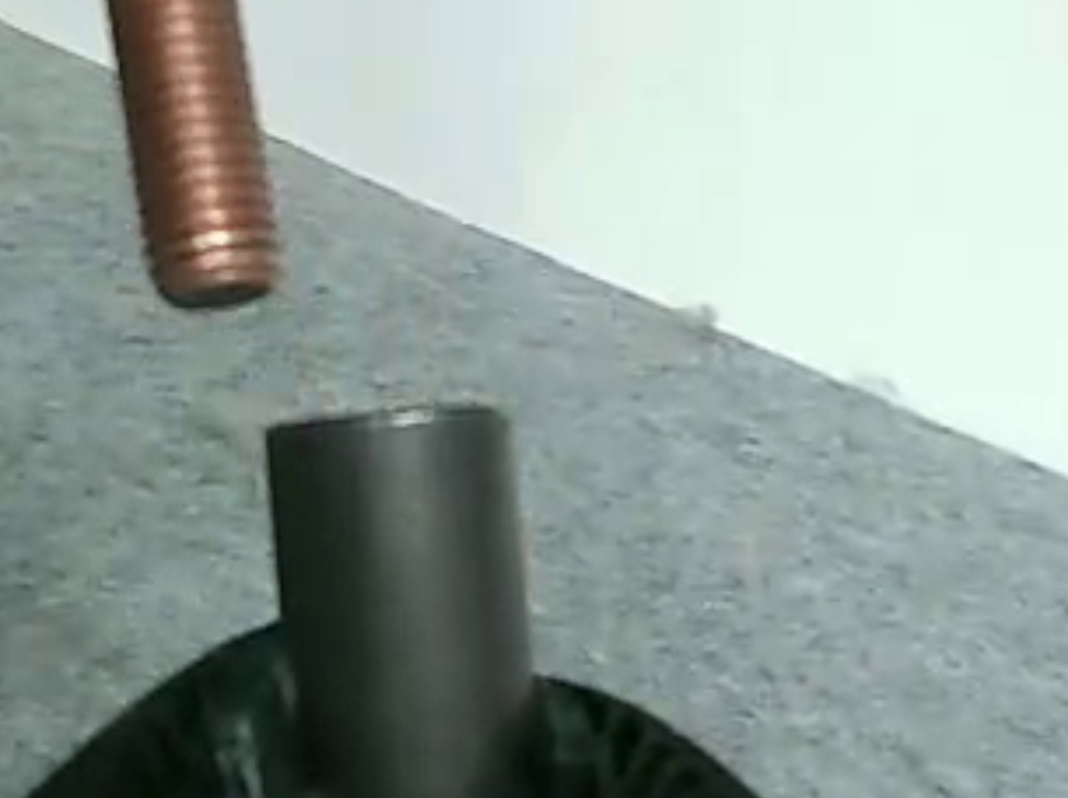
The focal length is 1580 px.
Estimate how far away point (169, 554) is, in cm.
36.5
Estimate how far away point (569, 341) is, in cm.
50.0
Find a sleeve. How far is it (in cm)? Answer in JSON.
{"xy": [397, 582], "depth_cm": 12.4}
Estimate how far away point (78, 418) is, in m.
0.410
